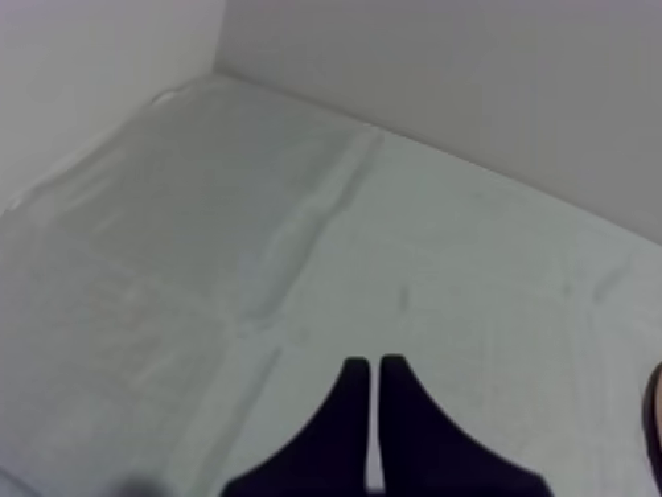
is pixel <418, 328> further away than 30 inches from cam Answer: No.
is pixel <73, 61> further away than 8.6 inches from cam Answer: Yes.
is pixel <609, 385> further away than 6 inches from cam Answer: Yes.
